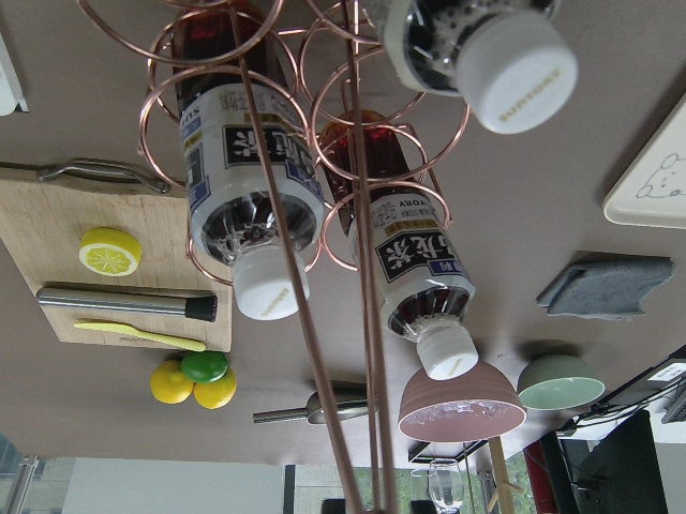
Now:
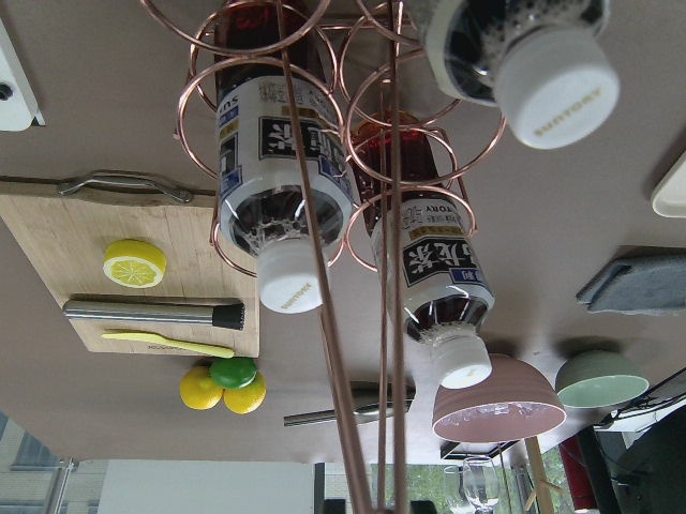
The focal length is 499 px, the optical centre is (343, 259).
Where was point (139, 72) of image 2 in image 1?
[122, 64]
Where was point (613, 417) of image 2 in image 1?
[575, 423]
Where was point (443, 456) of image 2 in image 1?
[410, 459]
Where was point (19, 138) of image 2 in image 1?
[2, 123]
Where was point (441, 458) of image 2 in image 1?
[408, 462]
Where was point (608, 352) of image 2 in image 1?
[567, 356]
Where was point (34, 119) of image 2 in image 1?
[18, 105]
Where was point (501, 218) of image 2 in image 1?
[464, 220]
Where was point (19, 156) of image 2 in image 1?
[1, 141]
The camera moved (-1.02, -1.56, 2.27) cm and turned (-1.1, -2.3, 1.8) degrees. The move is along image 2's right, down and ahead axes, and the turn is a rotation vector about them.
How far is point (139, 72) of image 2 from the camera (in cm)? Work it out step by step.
Same point in image 1: (122, 64)
Lens distortion: small
Corrected for the turn = (122, 64) rotated by (1.1, 2.3, -1.8) degrees = (138, 63)
Disparity in y = 63 − 72 = -9 px, too small to triangulate
Depth by eye ≈ 36.3 cm
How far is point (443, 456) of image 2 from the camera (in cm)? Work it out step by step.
Same point in image 1: (410, 459)
Lens distortion: small
Corrected for the turn = (410, 459) rotated by (1.1, 2.3, -1.8) degrees = (436, 447)
Disparity in y = 447 − 456 = -9 px, too small to triangulate
Depth by eye ≈ 122.6 cm
